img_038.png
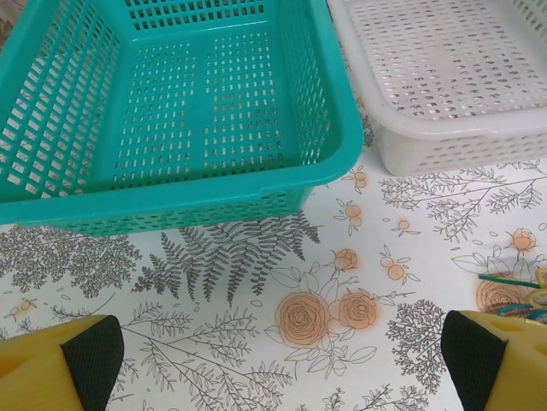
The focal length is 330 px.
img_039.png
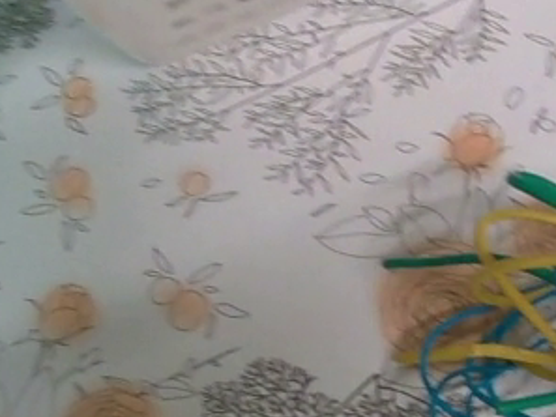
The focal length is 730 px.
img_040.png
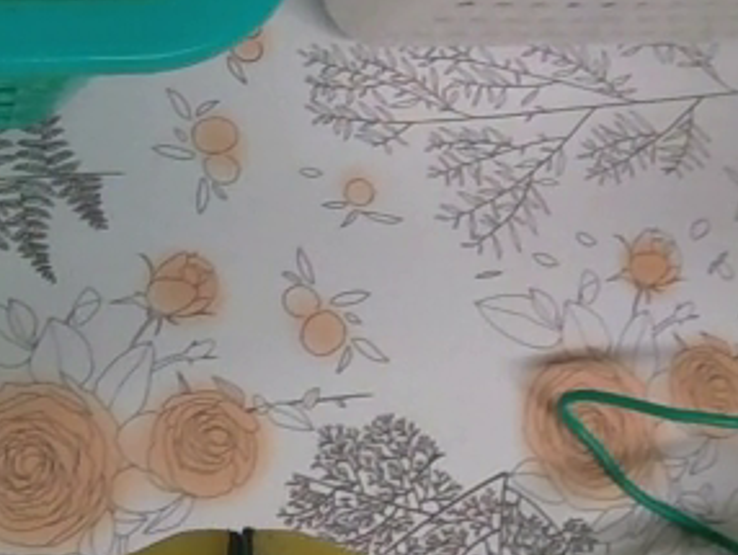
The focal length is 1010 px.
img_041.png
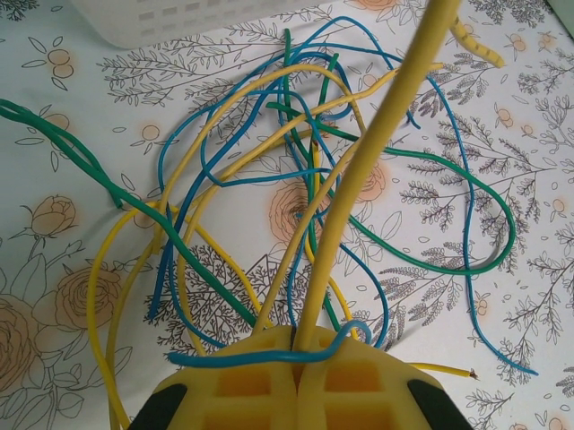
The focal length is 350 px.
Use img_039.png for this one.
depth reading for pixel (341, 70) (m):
0.250
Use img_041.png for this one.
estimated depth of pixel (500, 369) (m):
0.187
